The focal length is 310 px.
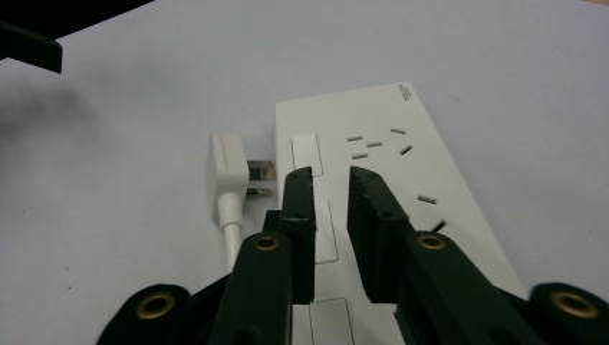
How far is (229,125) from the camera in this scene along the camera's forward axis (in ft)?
0.726

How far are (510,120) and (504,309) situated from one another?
18.1cm

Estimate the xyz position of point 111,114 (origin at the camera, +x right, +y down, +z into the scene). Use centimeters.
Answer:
(-15.4, -4.6, 24.9)

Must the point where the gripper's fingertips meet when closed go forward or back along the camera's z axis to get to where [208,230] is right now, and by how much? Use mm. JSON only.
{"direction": "forward", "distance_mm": 56}

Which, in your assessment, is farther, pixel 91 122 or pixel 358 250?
pixel 91 122

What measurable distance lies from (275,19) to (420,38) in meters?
0.146

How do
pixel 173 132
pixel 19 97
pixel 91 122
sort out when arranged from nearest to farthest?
pixel 173 132 < pixel 91 122 < pixel 19 97

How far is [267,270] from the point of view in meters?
0.060

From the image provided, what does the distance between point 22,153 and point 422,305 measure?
29.1 cm

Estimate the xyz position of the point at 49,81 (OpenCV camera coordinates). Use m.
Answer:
(-0.242, -0.086, 0.294)

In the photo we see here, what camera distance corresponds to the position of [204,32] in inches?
12.60

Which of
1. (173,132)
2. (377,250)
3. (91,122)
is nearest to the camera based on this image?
(377,250)

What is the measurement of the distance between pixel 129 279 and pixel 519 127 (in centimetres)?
23.5

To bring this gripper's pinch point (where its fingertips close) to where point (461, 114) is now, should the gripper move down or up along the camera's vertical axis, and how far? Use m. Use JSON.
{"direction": "up", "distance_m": 0.044}

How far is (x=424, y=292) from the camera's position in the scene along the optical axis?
5.8cm

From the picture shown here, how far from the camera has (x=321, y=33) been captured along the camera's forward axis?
0.288 meters

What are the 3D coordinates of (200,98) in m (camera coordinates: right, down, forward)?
(-0.082, -0.058, 0.247)

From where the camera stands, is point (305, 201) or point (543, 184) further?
point (543, 184)

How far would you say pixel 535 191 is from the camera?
0.522 ft

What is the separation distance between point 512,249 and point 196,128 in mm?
202

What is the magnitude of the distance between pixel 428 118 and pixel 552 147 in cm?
7.5

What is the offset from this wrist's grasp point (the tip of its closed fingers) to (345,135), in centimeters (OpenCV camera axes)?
(1.3, -2.6, 5.4)

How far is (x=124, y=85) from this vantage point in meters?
0.273

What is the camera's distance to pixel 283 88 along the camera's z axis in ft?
0.791

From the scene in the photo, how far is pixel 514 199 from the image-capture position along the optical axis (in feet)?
0.519

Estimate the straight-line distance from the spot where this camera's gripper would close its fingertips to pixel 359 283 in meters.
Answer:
0.037

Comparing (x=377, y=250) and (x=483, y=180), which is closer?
(x=377, y=250)
